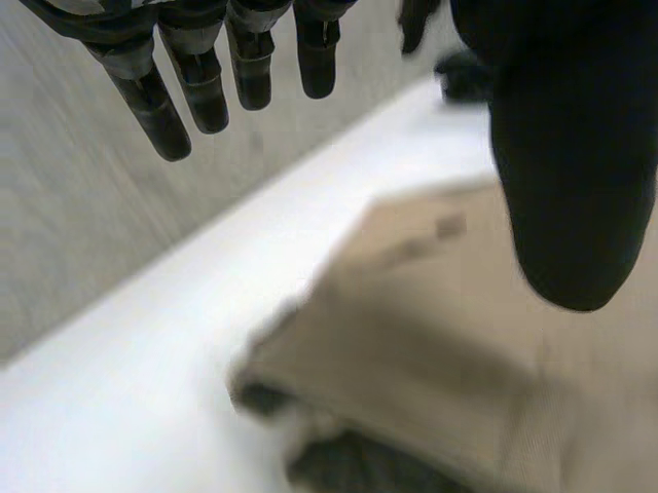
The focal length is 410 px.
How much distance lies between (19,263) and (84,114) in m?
0.210

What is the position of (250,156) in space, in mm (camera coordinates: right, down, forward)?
(-134, -157, 677)

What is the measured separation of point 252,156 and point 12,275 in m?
0.374

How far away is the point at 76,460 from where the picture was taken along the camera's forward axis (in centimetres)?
30.6

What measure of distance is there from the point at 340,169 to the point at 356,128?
0.208 m

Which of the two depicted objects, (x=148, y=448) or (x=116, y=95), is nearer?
(x=148, y=448)

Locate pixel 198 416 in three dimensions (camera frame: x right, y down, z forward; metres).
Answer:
(-0.093, 0.118, 0.285)

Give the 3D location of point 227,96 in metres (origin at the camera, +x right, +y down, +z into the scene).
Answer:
(-0.161, -0.243, 0.635)

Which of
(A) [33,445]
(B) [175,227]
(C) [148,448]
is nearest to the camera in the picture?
(C) [148,448]

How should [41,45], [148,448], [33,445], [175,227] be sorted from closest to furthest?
1. [148,448]
2. [33,445]
3. [41,45]
4. [175,227]

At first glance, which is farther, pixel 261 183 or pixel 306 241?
pixel 261 183

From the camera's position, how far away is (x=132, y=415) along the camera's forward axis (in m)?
0.320

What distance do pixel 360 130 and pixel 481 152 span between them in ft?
1.107

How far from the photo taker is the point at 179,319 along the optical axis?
0.417 m

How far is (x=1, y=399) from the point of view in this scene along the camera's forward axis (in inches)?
17.64

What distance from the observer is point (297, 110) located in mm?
717

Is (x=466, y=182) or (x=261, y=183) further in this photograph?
(x=261, y=183)

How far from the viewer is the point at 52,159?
0.515m

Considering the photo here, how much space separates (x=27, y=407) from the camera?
0.410 m

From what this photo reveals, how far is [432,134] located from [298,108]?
267mm

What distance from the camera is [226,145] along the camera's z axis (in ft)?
2.130

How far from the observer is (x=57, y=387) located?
0.415 m

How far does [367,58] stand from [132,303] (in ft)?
2.030
